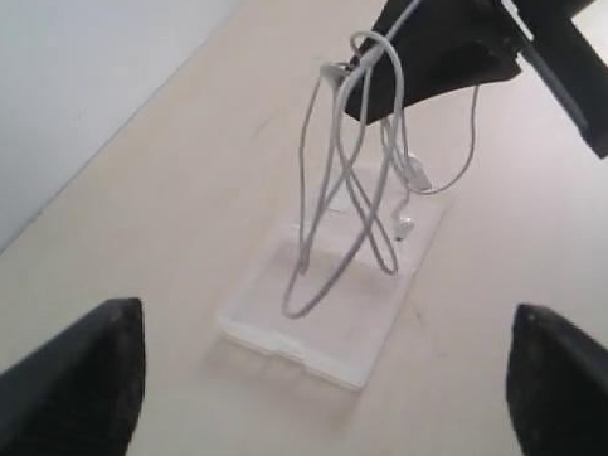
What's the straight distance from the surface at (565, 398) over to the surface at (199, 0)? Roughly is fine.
~67cm
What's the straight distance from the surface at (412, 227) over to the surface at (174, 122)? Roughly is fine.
~28cm
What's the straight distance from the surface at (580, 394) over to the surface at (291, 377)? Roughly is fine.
~34cm
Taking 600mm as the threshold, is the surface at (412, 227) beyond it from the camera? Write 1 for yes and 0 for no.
0
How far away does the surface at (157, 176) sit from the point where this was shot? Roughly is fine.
That's 57cm.
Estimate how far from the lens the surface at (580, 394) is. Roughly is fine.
Its depth is about 9cm.
